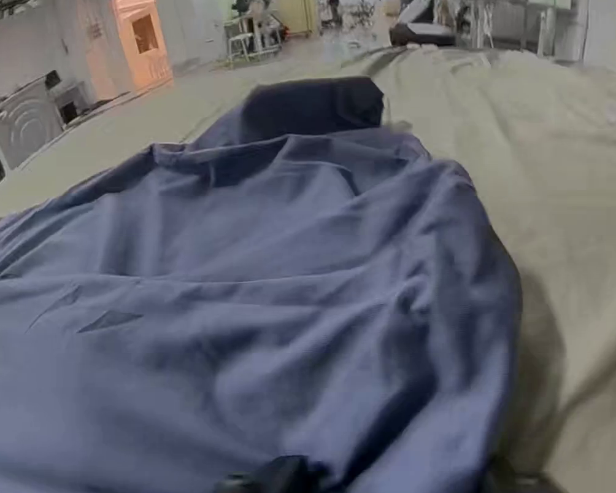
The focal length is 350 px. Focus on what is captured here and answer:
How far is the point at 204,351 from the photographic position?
7.50 inches

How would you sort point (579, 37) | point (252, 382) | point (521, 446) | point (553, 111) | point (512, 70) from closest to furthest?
point (521, 446), point (252, 382), point (553, 111), point (512, 70), point (579, 37)

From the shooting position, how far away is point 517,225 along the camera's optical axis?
0.169m

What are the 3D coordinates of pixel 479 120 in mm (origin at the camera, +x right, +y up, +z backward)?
(157, 130, -299)

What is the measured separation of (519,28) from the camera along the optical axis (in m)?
3.733

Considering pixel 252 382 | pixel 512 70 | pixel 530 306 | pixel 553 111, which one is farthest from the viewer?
pixel 512 70

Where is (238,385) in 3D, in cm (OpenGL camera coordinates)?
(-3.8, -7.0, -17.0)

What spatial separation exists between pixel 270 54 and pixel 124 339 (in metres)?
6.157

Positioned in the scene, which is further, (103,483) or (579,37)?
(579,37)

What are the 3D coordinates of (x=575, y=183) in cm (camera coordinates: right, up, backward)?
(18.3, 5.4, -19.4)

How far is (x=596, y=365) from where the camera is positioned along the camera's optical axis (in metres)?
0.096

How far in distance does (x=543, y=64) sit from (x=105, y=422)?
828mm

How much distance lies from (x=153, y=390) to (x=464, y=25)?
4.876 m

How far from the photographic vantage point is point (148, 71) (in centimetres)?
628.4

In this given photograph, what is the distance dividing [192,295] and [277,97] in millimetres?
167

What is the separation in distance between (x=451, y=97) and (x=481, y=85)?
87 mm

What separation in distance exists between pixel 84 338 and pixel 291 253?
0.164 meters

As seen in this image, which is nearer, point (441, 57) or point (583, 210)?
point (583, 210)

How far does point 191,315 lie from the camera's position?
209 mm

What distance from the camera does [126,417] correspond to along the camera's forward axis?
0.170 m

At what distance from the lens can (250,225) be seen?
0.283 metres

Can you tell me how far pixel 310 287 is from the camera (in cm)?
20.0
